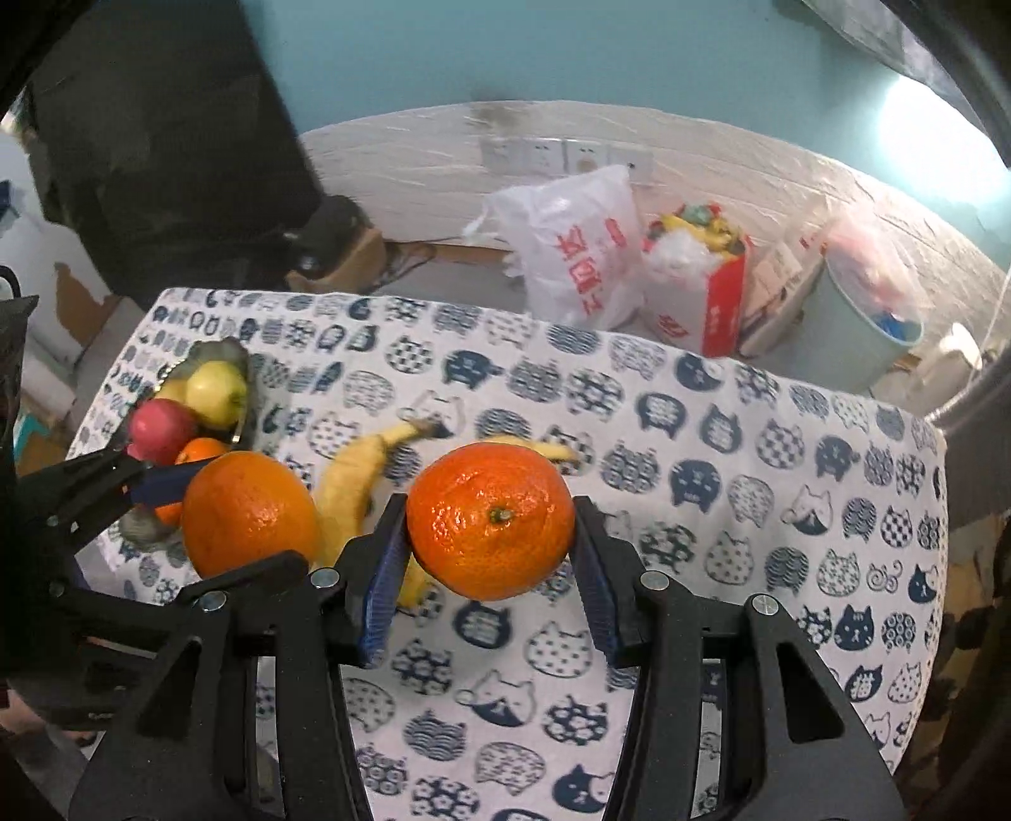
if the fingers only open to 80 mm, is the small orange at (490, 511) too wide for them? No.
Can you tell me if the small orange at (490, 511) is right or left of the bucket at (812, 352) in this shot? Left.
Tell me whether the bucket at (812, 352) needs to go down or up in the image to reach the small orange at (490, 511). Down.
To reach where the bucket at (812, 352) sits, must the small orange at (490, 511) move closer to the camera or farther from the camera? Farther.
